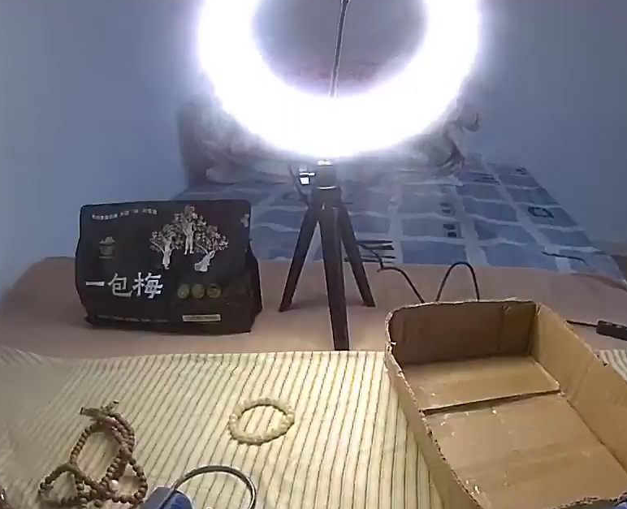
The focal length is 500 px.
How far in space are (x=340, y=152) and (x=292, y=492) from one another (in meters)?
0.332

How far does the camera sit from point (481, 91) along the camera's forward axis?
5.346ft

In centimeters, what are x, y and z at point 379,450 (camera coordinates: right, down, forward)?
(5.1, 15.5, 37.4)

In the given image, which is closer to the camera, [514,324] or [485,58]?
[514,324]

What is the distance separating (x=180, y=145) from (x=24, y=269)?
0.667 metres

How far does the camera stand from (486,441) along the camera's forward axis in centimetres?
36.8

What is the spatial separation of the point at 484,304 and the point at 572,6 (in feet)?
5.015

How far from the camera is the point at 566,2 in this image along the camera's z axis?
1443mm

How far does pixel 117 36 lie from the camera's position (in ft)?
3.182

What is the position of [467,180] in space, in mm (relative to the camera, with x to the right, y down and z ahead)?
(432, -221, 1382)

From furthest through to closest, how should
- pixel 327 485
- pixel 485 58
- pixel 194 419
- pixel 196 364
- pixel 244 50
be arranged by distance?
pixel 485 58, pixel 196 364, pixel 244 50, pixel 194 419, pixel 327 485

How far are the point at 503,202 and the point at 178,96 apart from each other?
901mm

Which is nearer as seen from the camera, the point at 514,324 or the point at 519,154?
the point at 514,324

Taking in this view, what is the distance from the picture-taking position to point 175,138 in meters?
1.313

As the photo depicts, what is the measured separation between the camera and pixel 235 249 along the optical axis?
0.566 meters

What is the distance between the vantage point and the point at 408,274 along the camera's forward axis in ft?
2.339

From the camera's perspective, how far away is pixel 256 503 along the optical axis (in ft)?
1.084

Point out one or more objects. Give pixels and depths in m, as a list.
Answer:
- bedding (214, 140): 1.328 m
